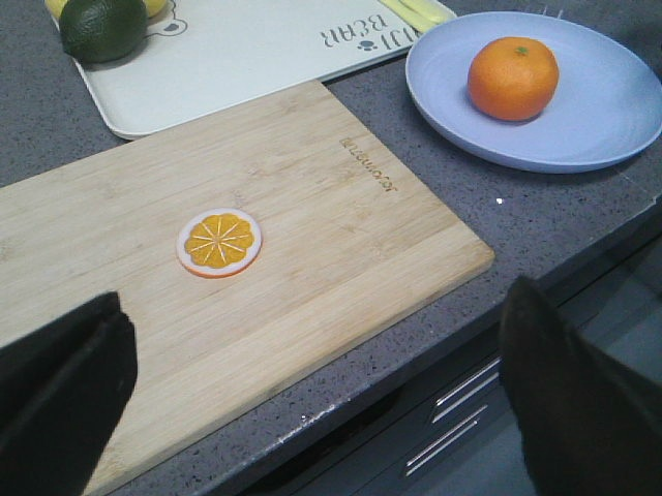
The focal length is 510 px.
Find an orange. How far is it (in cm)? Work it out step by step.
Position in the image: (513, 72)
Edges: (513, 37), (513, 120)
Apparent size = 120 - 37 = 83 px
Actual size: about 6.8 cm
Distance from the camera = focal length * actual size / apparent size = 510 * 6.8 / 83 = 41.8 cm
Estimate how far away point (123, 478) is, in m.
0.261
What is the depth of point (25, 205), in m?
0.367
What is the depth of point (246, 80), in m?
0.491
